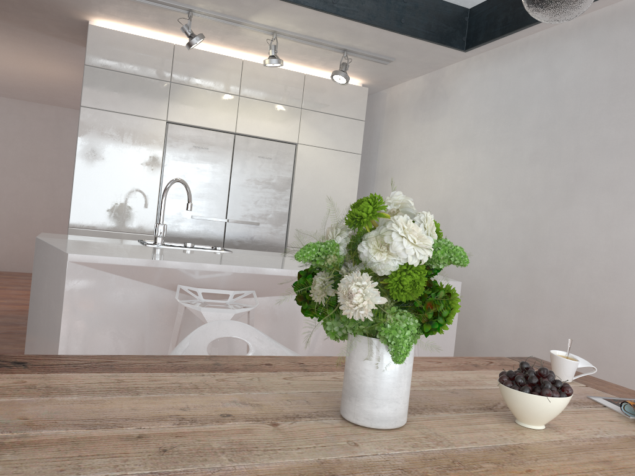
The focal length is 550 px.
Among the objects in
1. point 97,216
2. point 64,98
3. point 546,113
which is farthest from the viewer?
point 64,98

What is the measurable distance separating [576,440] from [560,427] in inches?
2.8

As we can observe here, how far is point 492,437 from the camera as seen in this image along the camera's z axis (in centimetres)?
104

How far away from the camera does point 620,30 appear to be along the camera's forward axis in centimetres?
299

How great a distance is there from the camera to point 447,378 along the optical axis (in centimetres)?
146

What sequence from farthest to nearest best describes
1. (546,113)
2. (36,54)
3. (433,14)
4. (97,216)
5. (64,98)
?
(64,98) → (36,54) → (97,216) → (433,14) → (546,113)

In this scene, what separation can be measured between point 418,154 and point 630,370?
2473mm

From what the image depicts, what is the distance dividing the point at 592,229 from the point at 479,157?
44.0 inches

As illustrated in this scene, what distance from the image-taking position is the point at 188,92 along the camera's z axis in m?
4.43

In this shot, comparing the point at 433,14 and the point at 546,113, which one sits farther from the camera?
the point at 433,14

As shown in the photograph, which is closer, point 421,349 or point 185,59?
point 421,349

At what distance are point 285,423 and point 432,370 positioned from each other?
66cm

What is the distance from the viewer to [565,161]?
325 cm

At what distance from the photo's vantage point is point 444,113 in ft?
14.4

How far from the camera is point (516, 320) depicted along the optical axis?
3.49 meters

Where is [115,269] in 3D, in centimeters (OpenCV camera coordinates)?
(-92, 14, 250)

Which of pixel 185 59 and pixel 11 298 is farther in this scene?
pixel 11 298

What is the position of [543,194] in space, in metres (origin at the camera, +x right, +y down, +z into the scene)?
(1.39, -0.27, 3.38)

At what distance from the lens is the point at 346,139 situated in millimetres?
5019

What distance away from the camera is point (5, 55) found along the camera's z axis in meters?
5.55

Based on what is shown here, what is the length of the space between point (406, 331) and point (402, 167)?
405 cm

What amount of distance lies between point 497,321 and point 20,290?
218 inches

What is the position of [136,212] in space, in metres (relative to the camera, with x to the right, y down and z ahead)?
(-1.42, -0.20, 4.33)
